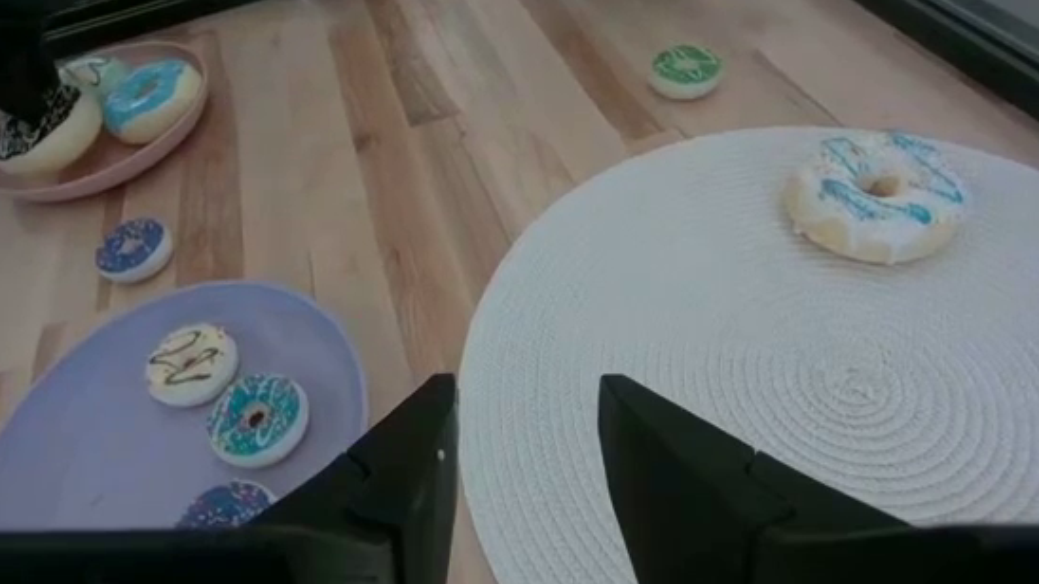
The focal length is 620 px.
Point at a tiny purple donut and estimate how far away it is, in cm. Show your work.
Pixel: (230, 505)
Edge pixels: (176, 524), (267, 492)
Size in pixels = √((267 - 176)² + (524 - 492)²) = 96 px
Real size ≈ 4.2 cm
Depth = focal length · real size / size in pixels = 620 · 4.2 / 96 = 27.1 cm
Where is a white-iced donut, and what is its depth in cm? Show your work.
Pixel: (192, 363)
Edge pixels: (159, 399), (225, 333)
Size in pixels = √((225 - 159)² + (399 - 333)²) = 93 px
Real size ≈ 4.6 cm
Depth = focal length · real size / size in pixels = 620 · 4.6 / 93 = 30.7 cm
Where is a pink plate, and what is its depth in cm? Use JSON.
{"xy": [112, 162], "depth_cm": 48.0}
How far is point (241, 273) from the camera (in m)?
0.39
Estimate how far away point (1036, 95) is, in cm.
36.7
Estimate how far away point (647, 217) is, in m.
0.37
